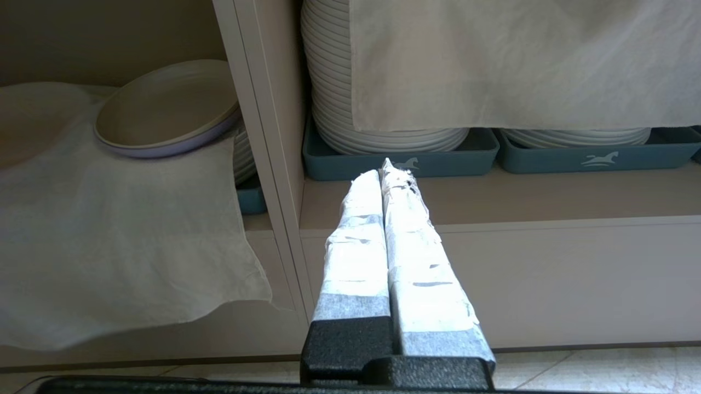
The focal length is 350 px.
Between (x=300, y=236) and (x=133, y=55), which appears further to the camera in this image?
(x=133, y=55)

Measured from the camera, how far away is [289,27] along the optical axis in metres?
0.380

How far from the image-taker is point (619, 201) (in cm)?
43.6

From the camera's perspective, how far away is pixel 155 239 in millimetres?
421

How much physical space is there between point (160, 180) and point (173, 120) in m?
0.093

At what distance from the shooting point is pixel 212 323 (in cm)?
55.7

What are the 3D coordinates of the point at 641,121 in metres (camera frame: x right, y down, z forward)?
(0.353, -0.094, 0.426)

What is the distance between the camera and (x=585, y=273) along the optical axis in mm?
483

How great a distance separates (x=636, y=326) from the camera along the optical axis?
23.30 inches

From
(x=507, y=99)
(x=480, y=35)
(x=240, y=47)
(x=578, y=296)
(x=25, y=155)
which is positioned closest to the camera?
(x=240, y=47)

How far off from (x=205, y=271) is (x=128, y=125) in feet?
0.693

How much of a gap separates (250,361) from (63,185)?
43.1cm

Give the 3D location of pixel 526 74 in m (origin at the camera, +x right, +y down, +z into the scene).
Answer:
(0.185, -0.133, 0.372)

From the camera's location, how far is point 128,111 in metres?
0.466

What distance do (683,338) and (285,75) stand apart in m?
0.798

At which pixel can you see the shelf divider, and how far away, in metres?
(257,136), 0.328 metres

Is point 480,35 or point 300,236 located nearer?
point 480,35

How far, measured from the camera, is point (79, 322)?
49.1 cm
